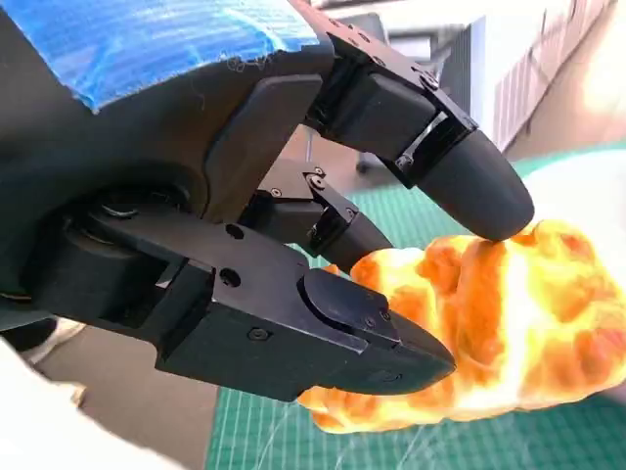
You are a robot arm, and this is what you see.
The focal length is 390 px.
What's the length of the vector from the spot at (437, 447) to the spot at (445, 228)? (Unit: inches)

Straight line: 9.0 in.

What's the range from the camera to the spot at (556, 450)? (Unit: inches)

Approximately 8.9 in.

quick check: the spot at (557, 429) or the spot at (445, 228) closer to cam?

It's the spot at (557, 429).

